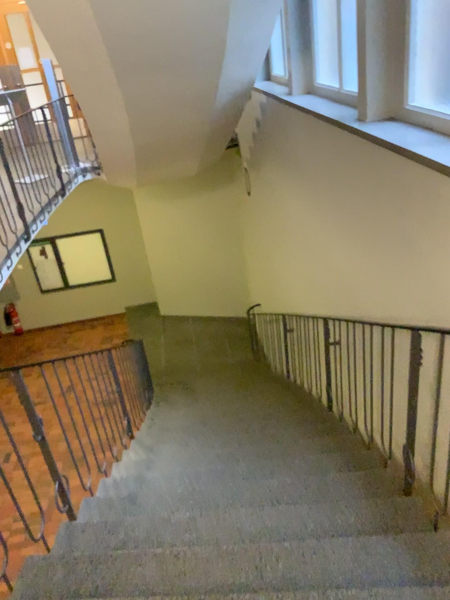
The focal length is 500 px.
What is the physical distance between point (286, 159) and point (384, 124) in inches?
57.4

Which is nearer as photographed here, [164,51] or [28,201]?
[164,51]

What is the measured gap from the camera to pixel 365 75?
2820 millimetres

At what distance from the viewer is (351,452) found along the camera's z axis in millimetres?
3070

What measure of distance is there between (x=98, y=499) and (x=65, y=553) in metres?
0.62

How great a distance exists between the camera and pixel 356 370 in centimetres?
328

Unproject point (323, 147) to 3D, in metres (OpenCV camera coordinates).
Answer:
(0.67, -0.98, 3.39)

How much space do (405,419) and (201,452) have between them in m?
1.39

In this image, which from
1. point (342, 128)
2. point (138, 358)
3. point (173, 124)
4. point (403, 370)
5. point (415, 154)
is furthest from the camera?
point (138, 358)

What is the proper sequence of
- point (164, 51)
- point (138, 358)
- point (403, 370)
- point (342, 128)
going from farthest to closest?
point (138, 358) > point (164, 51) > point (342, 128) > point (403, 370)

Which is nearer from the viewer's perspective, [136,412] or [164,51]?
[164,51]

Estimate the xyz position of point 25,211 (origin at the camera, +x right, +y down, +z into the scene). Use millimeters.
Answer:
(-1822, -759, 4613)

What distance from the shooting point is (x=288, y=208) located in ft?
14.8

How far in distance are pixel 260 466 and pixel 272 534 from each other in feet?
2.95

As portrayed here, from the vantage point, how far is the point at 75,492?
2.52 m

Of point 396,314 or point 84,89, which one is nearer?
point 396,314

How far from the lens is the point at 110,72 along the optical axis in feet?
11.3

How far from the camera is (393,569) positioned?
172 centimetres

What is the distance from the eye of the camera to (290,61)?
4.45 metres

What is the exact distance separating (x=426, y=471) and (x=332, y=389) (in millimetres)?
1548

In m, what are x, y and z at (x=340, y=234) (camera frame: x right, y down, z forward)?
(0.78, -0.40, 3.40)

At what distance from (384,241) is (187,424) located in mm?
2356

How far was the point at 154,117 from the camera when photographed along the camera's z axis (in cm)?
426
